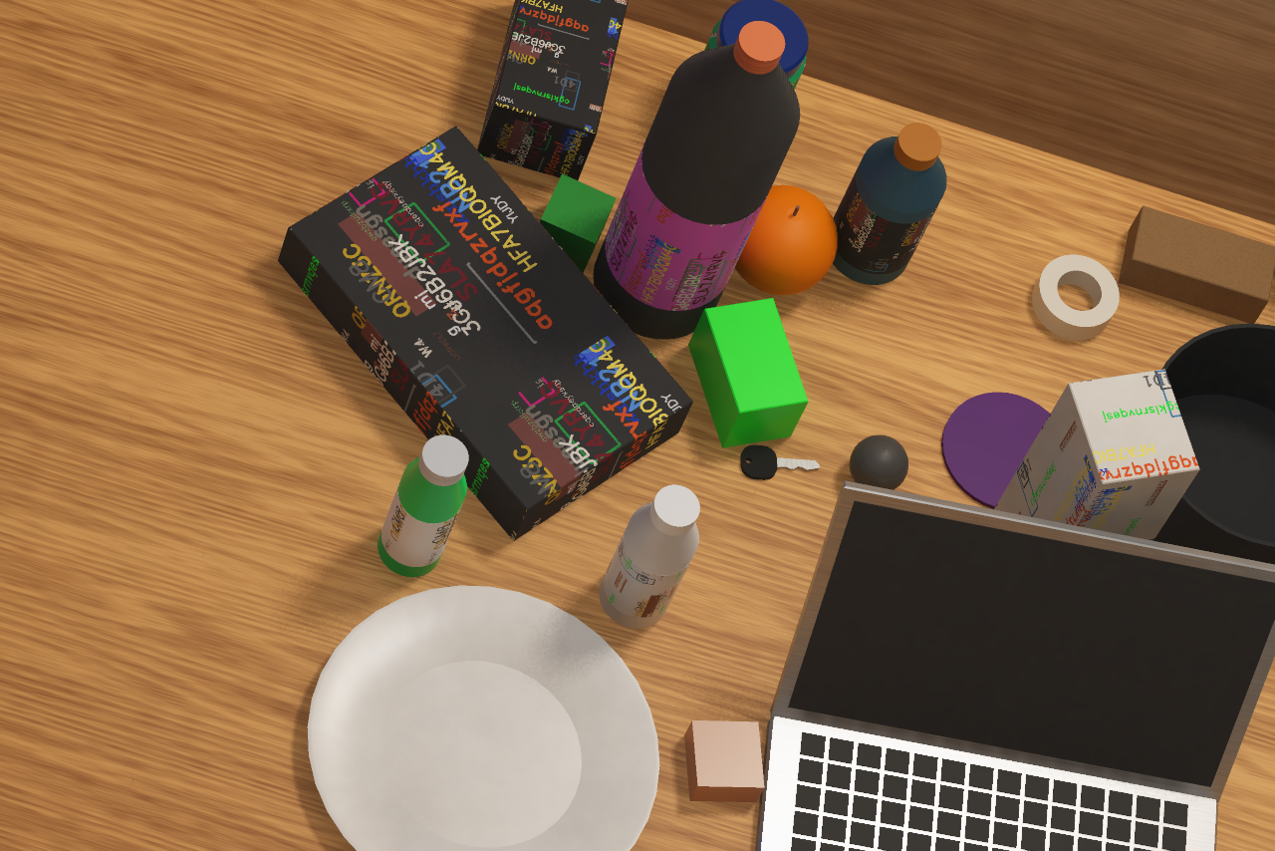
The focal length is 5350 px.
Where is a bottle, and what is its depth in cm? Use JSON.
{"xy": [651, 558], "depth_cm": 343.7}
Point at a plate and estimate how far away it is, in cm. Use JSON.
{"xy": [481, 729], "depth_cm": 345.4}
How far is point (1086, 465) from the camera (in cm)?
342.3
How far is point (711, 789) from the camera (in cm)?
345.3
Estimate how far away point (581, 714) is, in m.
3.472
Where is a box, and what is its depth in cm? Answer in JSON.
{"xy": [484, 330], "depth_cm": 354.7}
